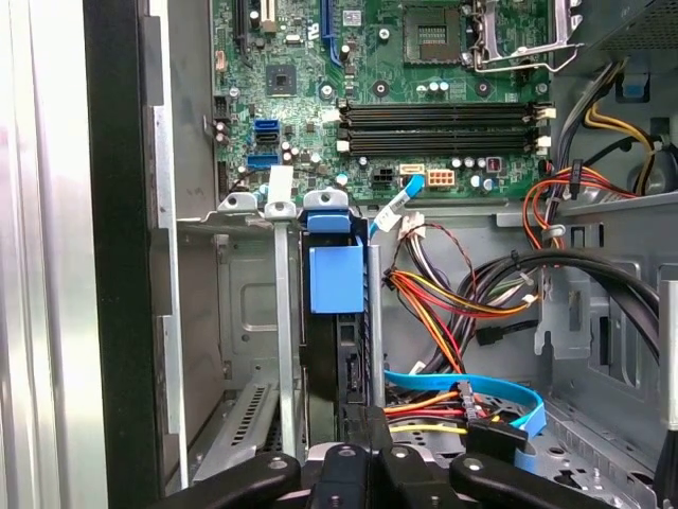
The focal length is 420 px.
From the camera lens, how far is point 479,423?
0.127 metres

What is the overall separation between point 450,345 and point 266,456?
0.564 ft

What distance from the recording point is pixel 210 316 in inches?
11.31

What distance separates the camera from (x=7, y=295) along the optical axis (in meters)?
0.315

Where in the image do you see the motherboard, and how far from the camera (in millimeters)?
(425, 85), 304 millimeters

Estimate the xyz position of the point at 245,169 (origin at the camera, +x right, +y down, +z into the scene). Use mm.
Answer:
(-66, -64, 296)

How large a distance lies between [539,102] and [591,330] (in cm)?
16.1

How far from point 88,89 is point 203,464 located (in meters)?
0.162

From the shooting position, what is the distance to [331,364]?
0.562 feet

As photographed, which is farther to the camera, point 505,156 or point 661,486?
point 505,156

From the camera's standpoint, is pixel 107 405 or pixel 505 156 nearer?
pixel 107 405

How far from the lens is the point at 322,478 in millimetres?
99

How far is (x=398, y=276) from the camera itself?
27.8 cm

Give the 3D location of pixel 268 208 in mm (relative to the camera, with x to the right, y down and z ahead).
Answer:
(-27, -20, 162)

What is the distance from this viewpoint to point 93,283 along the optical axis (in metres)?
0.148

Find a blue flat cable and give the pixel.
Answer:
(489, 387)

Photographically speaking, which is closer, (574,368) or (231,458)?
(231,458)

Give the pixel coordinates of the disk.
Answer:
[341,350]

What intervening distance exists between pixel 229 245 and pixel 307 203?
0.557 ft

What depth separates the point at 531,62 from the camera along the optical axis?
0.298 m
